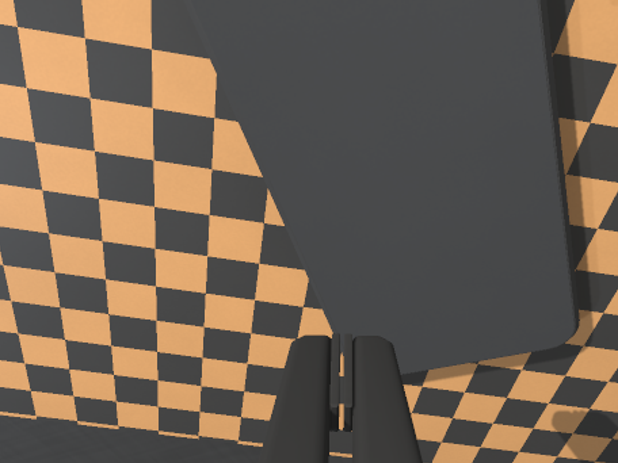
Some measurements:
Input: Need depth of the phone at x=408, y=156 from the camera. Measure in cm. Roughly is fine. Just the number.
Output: 14
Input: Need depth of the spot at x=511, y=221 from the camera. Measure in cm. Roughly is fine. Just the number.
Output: 15
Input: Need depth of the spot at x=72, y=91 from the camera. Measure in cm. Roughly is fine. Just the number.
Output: 14
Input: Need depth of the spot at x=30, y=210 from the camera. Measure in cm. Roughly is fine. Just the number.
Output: 17
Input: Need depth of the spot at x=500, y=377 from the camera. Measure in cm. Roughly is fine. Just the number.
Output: 20
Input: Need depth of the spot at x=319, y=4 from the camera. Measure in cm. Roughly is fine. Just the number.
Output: 12
